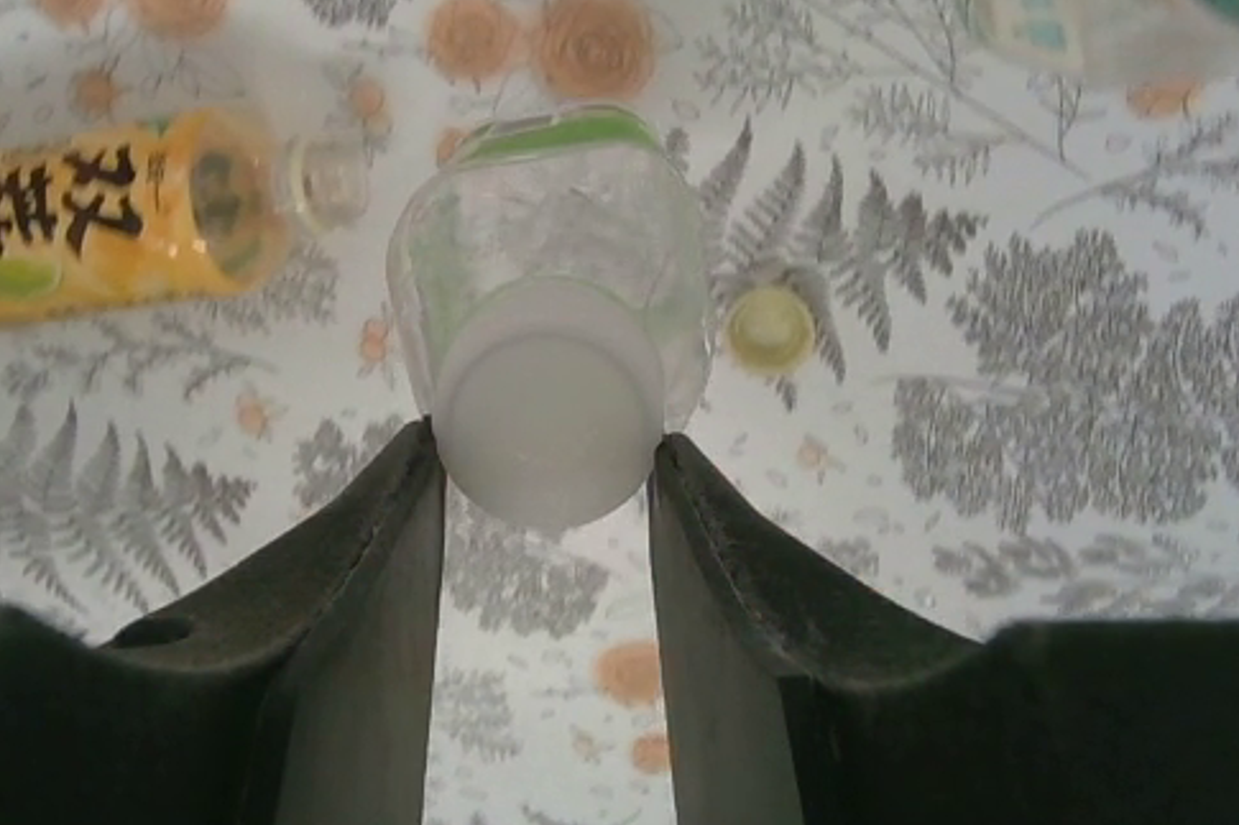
The green cap @ (770,325) measures three centimetres across.
A string stretched from the green cap @ (770,325) to the pale cap @ (545,412) would measure twenty-two centimetres.
Between the pale cap @ (545,412) and the amber bottle @ (21,233), the one more in the foreground is the pale cap.
Between the green cap @ (770,325) and the green bottle @ (553,208), the one closer to the camera is the green bottle.
